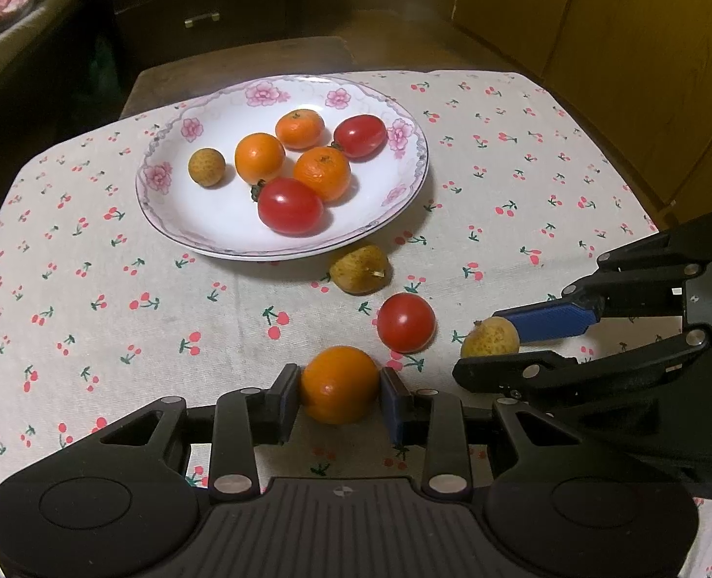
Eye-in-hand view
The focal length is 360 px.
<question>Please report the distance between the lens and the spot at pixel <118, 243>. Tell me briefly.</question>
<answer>Maybe 8.2 inches.</answer>
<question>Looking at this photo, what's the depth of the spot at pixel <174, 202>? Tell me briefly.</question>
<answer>Roughly 8.1 inches from the viewpoint.</answer>
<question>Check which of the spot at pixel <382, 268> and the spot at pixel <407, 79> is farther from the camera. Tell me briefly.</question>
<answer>The spot at pixel <407, 79>, by depth.</answer>
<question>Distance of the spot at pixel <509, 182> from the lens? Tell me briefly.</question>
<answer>10.1 inches from the camera.</answer>
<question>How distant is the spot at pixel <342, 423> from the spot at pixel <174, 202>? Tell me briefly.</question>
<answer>Close to 6.6 inches.</answer>
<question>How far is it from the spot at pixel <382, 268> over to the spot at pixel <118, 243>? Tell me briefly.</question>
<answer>Roughly 6.9 inches in a straight line.</answer>
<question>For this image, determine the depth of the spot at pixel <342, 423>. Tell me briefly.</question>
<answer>Estimated at 5.7 inches.</answer>
